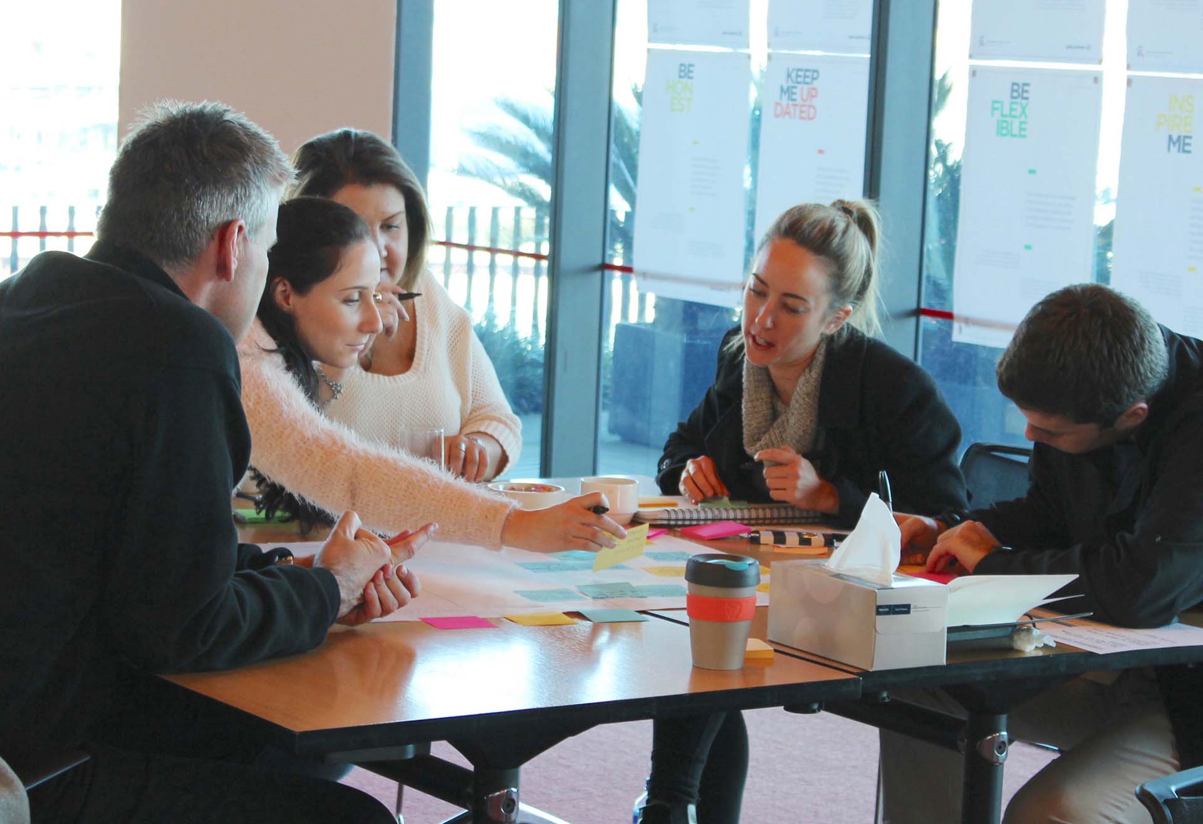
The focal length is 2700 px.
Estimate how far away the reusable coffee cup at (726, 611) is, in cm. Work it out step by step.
Edges: (722, 553), (722, 670)
Actual size ≈ 13.5 cm
Size in pixels = 670 - 553 = 117 px
Distance from the camera = focal length · actual size / size in pixels = 2700 · 13.5 / 117 = 311.5 cm
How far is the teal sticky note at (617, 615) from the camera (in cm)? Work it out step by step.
Edges: (583, 616), (642, 616)
Actual size ≈ 7.9 cm
Size in pixels = 642 - 583 = 59 px
Distance from the camera = focal length · actual size / size in pixels = 2700 · 7.9 / 59 = 361.5 cm
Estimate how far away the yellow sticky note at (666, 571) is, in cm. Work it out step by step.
Edges: (641, 568), (685, 569)
Actual size ≈ 6.8 cm
Size in pixels = √((685 - 641)² + (569 - 568)²) = 44 px
Distance from the camera = focal length · actual size / size in pixels = 2700 · 6.8 / 44 = 417.3 cm
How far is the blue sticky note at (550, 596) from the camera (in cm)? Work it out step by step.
Edges: (516, 593), (584, 597)
Actual size ≈ 9.8 cm
Size in pixels = √((584 - 516)² + (597 - 593)²) = 68 px
Distance from the camera = focal length · actual size / size in pixels = 2700 · 9.8 / 68 = 389.1 cm
